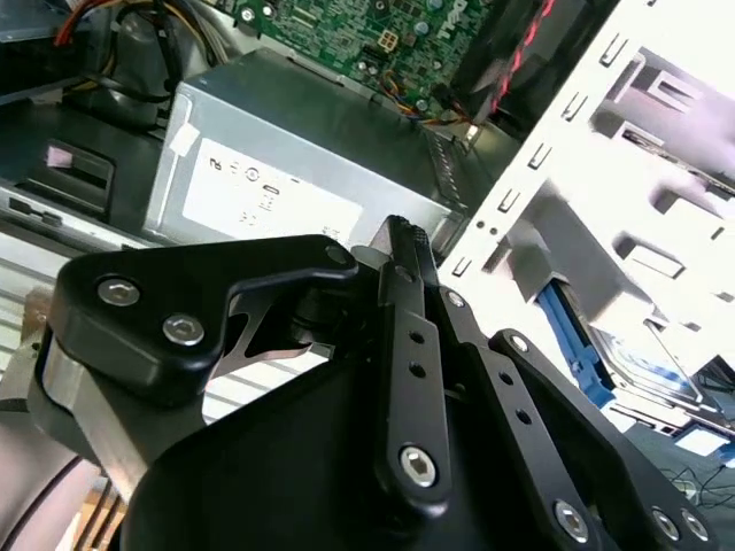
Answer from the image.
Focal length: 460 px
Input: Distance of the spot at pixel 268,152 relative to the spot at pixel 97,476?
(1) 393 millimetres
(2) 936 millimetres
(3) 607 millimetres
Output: (1)
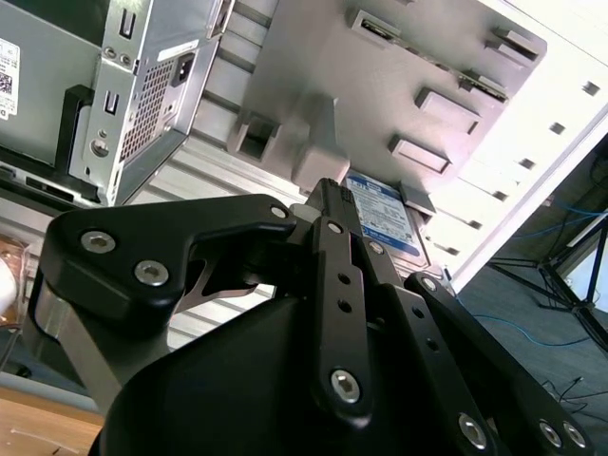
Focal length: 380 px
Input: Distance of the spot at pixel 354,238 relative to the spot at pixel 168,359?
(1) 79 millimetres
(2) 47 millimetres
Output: (1)
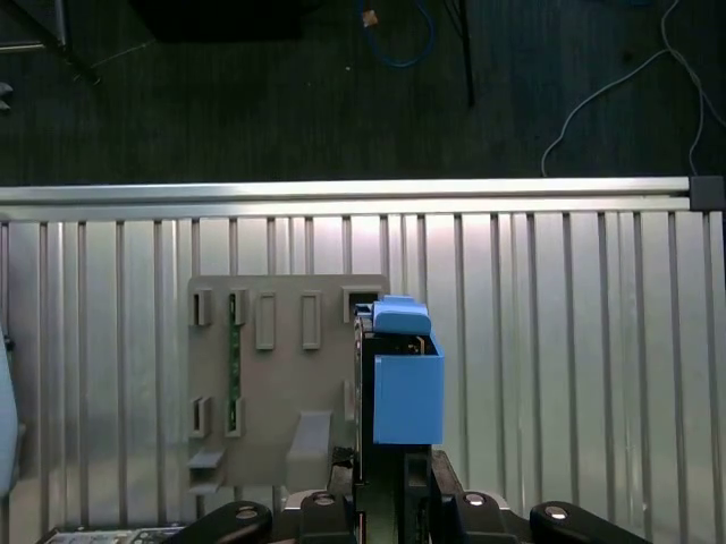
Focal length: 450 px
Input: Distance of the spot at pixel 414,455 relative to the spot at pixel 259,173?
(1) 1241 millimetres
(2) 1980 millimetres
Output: (1)
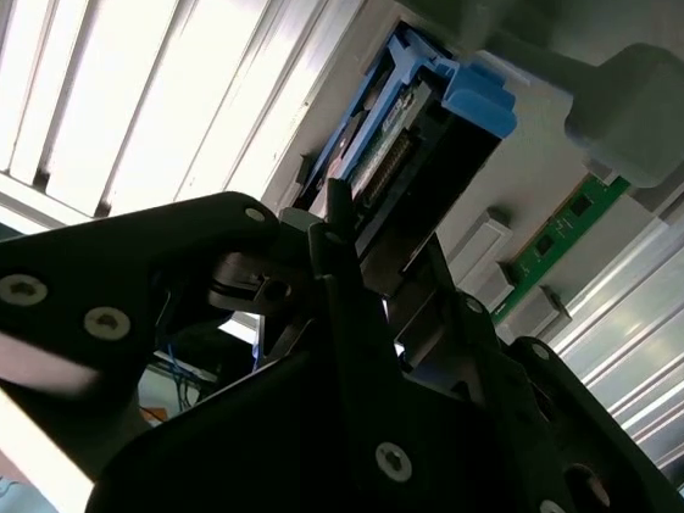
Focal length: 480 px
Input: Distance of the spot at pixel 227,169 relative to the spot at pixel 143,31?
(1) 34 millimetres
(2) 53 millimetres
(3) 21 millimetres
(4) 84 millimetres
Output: (4)
